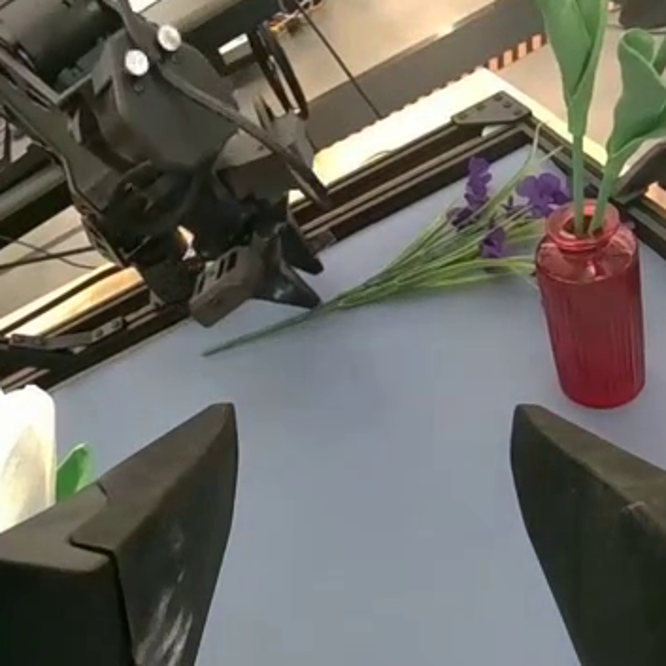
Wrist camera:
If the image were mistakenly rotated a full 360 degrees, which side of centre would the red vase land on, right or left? Right
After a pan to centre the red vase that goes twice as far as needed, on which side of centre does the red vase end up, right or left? Left
